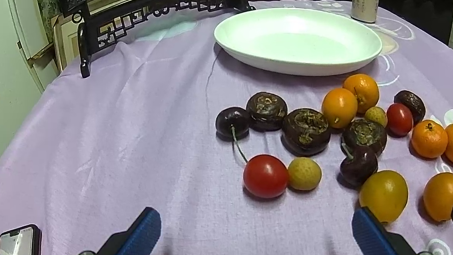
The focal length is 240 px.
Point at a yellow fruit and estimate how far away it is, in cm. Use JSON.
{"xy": [304, 173], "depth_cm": 16.3}
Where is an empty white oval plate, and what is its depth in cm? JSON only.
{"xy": [298, 39], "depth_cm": 36.4}
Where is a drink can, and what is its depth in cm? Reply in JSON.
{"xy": [365, 2], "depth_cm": 43.6}
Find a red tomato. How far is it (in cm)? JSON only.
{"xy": [265, 175], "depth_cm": 15.5}
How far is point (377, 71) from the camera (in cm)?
29.7
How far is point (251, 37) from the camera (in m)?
0.367
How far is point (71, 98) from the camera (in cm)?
29.4
